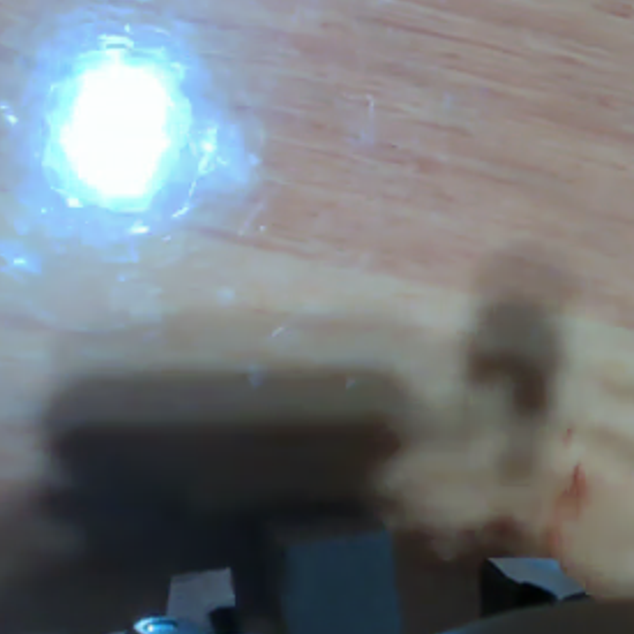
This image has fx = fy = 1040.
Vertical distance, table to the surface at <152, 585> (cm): 0.0
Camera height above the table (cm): 28.2
